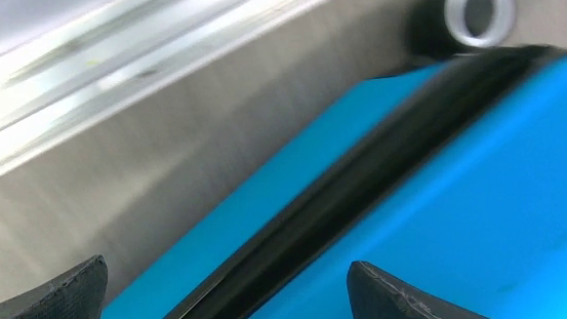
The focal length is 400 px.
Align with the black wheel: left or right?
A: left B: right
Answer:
B
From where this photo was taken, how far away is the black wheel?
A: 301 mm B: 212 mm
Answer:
A
